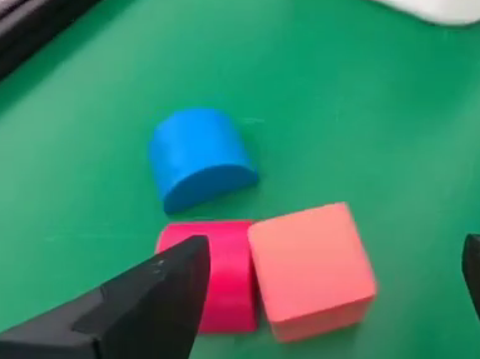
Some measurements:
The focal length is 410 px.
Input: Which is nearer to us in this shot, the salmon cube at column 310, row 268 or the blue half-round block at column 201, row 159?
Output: the salmon cube
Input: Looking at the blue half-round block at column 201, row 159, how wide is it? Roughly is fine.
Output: 4 centimetres
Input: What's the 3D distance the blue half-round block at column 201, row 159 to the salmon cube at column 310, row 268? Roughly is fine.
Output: 6 centimetres
